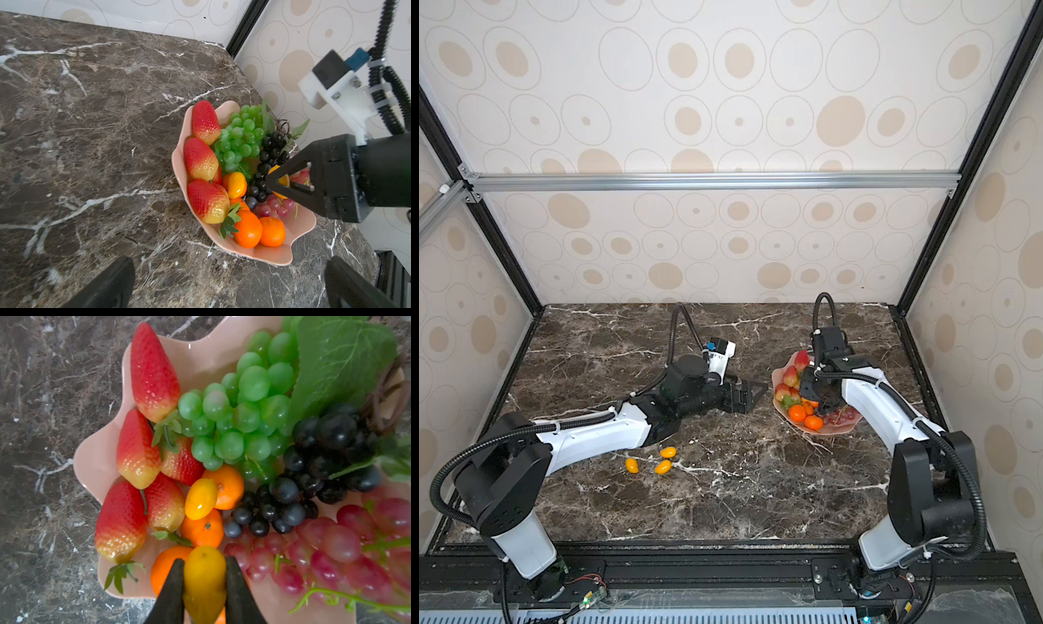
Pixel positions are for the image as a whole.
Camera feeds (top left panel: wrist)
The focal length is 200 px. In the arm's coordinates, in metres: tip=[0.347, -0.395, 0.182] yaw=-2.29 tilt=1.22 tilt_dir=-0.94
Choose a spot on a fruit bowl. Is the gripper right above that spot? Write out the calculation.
Fruit bowl: pixel (272, 257)
Where the gripper would land: (145, 303)
Offset right in the image ≈ 0.128 m
Offset up in the image ≈ 0.043 m
Image right, in the arm's axes = (cos(yaw), sin(yaw)) = (cos(-2.29), sin(-2.29)) = (-0.659, -0.752)
Image up, in the arm's axes = (-sin(yaw), cos(yaw)) = (0.752, -0.659)
Move = offset right × image right + offset up × image up = 0.128 × (-0.659, -0.752) + 0.043 × (0.752, -0.659) = (-0.052, -0.125) m
New position = tip + move = (0.347, -0.395) + (-0.052, -0.125) = (0.295, -0.520) m
Length of the move = √((-0.052)² + (-0.125)²) = 0.135 m
Lined up (within 0.02 m)? 0.135 ≥ 0.02, so no
